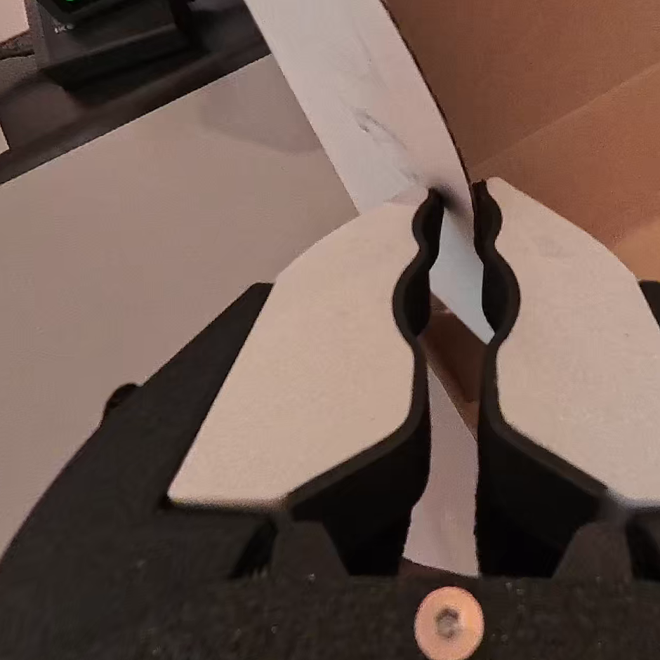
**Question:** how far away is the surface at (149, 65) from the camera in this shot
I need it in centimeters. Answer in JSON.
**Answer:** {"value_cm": 44.4}

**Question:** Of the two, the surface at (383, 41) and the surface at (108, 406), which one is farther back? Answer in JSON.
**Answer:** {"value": "surface at (108, 406)"}

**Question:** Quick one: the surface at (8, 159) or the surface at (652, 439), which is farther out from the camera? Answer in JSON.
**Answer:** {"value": "surface at (8, 159)"}

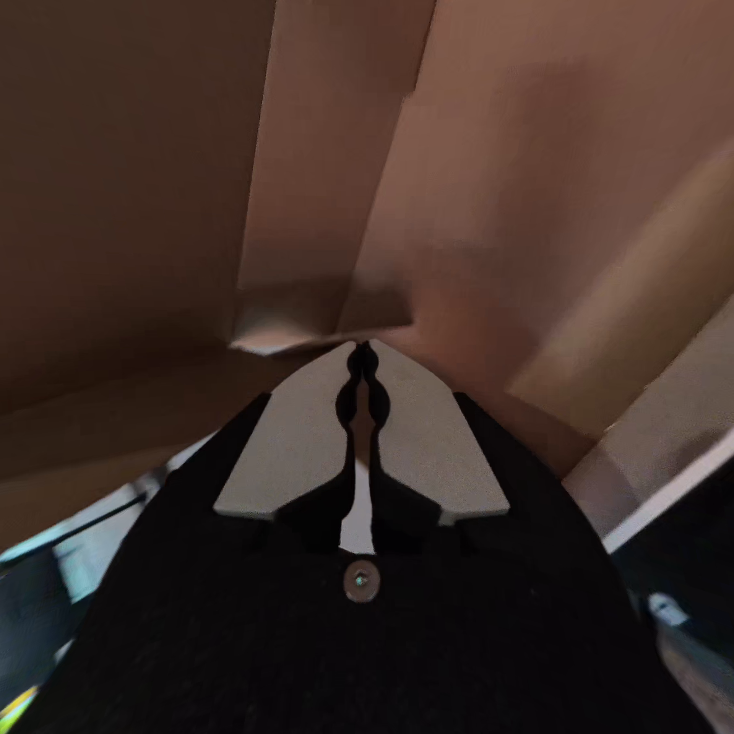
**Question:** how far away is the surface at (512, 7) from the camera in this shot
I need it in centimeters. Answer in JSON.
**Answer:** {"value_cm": 17.8}

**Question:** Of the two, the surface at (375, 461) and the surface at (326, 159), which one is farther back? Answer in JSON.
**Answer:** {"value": "surface at (326, 159)"}

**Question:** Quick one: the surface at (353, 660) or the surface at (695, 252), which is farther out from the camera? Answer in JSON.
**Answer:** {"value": "surface at (695, 252)"}

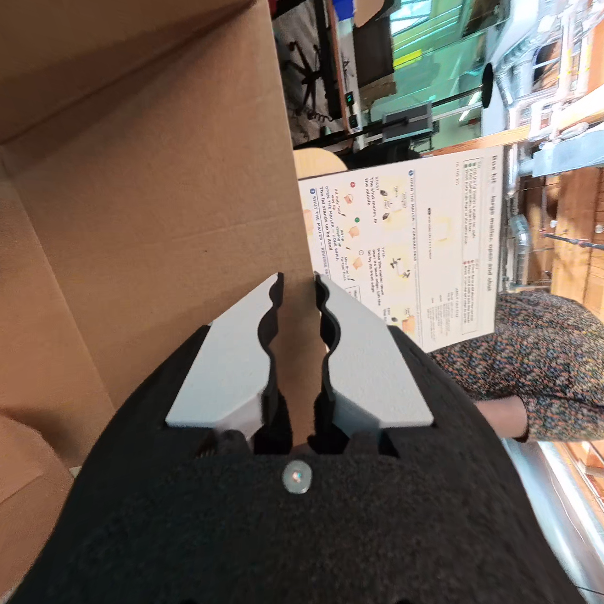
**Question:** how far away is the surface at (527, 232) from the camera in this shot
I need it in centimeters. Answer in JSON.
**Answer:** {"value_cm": 427.4}

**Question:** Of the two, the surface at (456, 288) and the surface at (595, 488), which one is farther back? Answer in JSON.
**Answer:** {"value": "surface at (595, 488)"}

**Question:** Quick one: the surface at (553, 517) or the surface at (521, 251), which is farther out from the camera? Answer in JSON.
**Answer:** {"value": "surface at (521, 251)"}

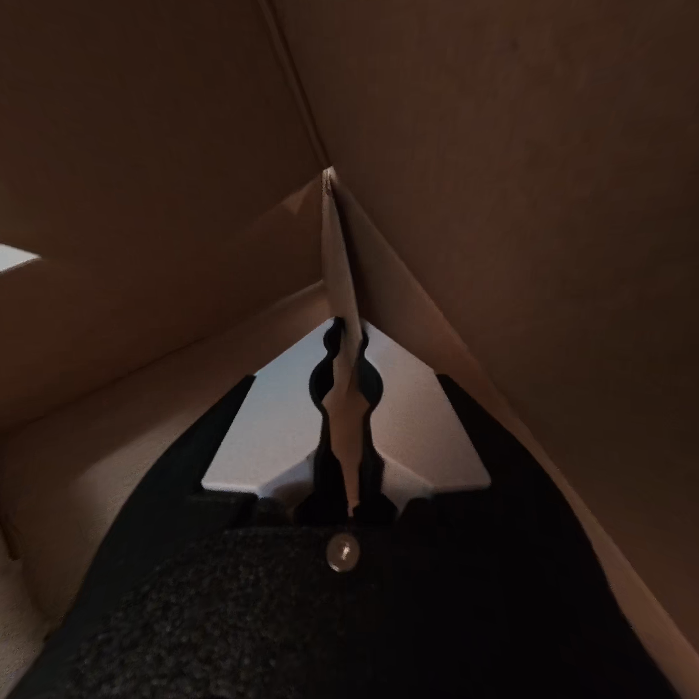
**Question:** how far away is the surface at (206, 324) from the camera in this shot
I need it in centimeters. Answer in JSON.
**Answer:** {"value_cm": 19.0}

